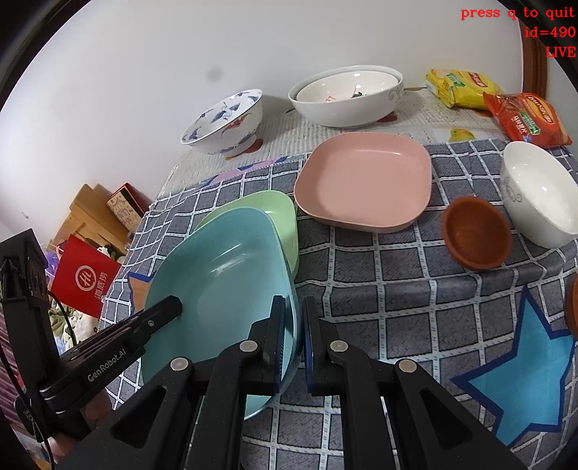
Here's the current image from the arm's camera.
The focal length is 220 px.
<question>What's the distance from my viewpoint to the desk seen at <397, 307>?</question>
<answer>The desk seen at <397, 307> appears at a camera distance of 15.7cm.</answer>
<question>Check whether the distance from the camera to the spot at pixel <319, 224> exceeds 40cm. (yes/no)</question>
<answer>No.</answer>
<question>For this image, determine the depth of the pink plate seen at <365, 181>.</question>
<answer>The camera is separated from the pink plate seen at <365, 181> by 23.5cm.</answer>
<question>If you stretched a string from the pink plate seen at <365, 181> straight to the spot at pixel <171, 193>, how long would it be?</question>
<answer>The actual distance between the pink plate seen at <365, 181> and the spot at pixel <171, 193> is close to 37.6cm.</answer>
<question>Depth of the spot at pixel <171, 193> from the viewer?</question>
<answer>From where the picture was taken, the spot at pixel <171, 193> is about 40.3cm away.</answer>
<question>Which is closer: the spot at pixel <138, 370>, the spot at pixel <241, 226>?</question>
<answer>Measured from the camera, the closer of the spot at pixel <138, 370> and the spot at pixel <241, 226> is the spot at pixel <241, 226>.</answer>
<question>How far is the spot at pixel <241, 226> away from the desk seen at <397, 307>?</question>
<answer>The spot at pixel <241, 226> and the desk seen at <397, 307> are 13.5cm apart.</answer>
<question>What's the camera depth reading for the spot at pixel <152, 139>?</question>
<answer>The camera is separated from the spot at pixel <152, 139> by 48.4cm.</answer>
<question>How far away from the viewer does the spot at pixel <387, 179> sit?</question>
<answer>The estimated depth of the spot at pixel <387, 179> from the camera is 22.6cm.</answer>
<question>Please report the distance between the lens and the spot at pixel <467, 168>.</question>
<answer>Relative to the camera, the spot at pixel <467, 168> sits at a depth of 19.6cm.</answer>
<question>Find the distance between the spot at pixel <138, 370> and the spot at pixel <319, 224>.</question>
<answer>The estimated distance from the spot at pixel <319, 224> to the spot at pixel <138, 370> is 30.0cm.</answer>
